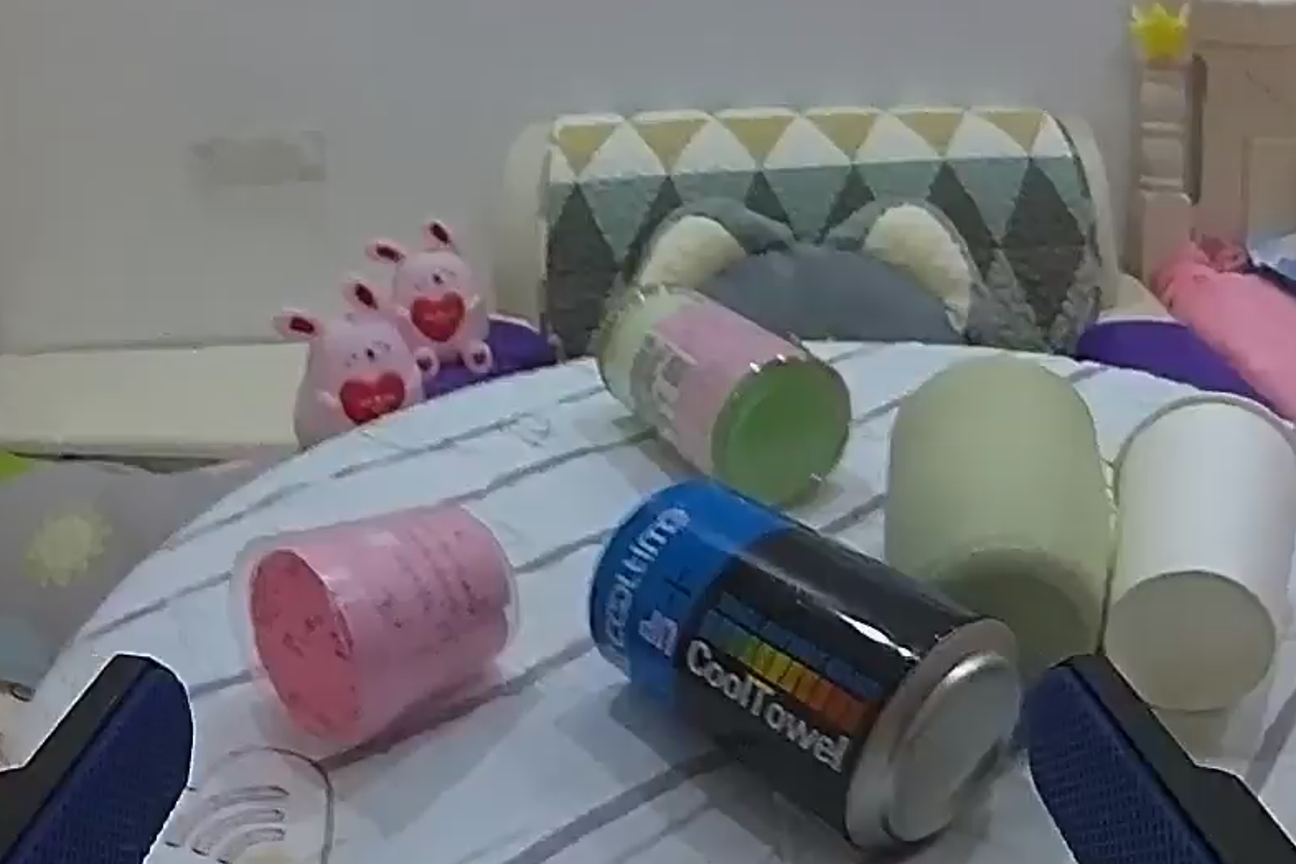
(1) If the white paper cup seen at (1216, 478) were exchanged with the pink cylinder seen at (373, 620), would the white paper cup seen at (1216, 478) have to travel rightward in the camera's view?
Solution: No.
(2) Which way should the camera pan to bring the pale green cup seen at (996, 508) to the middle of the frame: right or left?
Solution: Right.
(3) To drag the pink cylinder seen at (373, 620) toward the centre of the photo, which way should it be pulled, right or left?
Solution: Right.
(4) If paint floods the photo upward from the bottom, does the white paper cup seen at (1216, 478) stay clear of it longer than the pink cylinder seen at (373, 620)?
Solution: Yes.
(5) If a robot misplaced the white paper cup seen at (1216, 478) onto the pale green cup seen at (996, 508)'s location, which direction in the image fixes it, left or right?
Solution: Right.
